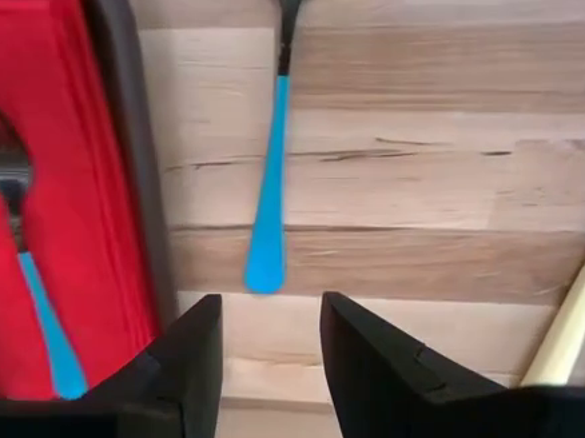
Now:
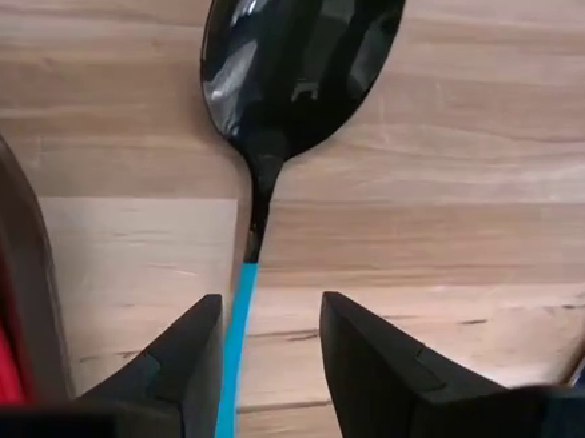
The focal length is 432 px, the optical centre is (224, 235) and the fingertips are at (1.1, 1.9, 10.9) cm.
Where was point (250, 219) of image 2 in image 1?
[279, 48]
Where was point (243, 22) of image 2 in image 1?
out of view
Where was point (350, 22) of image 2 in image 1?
out of view
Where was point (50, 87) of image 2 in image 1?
out of view
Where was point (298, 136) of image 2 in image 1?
out of view
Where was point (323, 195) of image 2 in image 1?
[342, 21]
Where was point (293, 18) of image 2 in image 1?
out of view
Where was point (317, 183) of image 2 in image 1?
[336, 11]
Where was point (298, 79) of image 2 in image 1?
out of view
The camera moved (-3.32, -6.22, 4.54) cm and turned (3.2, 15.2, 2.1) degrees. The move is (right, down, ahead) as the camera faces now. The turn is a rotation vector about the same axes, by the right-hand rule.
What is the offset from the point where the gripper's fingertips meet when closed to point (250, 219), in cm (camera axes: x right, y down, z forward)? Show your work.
In image 1: (279, 48)
Lens distortion: small
With the camera's turn undone = (279, 48) rotated by (-3.2, -15.2, -2.1) degrees = (157, 76)
Shift in y = 76 - 219 = -143 px
Pixels from centre = 76 - 235 = -159 px
Depth = (focal length × move down - pixels from centre × move ahead) / shift = (432 × (-6.22) - (-159) × 4.54) / (-143) = (-2687.04 - (-721.86)) / (-143) = -1965.18 / (-143) = 13.7 cm
Right of the camera = (x - centre x) × depth / focal length = (250 - 224) × 13.7 / 432 = 0.8 cm
Down from the camera = (y - centre y) × depth / focal length = (219 - 235) × 13.7 / 432 = -0.5 cm
From the fingertips = (right, down, depth) - fingertips = (0.8, -0.5, 13.7) - (1.1, 1.9, 10.9) = (-0.3, -2.4, 2.8) cm
If I closed now, would that point be between the fingertips? no
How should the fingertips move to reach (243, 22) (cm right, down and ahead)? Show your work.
In image 1: out of view, so can't triangulate
Depth ≈ 9.5 cm
Right of the camera = (x - centre x) × depth / focal length = (243 - 224) × 9.5 / 432 = 0.4 cm
Down from the camera = (y - centre y) × depth / focal length = (22 - 235) × 9.5 / 432 = -4.7 cm
From the fingertips = (right, down, depth) - fingertips = (0.4, -4.7, 9.5) - (1.1, 1.9, 10.9) = (-0.7, -6.6, -1.4) cm
If I closed now, would that point be between the fingertips? no
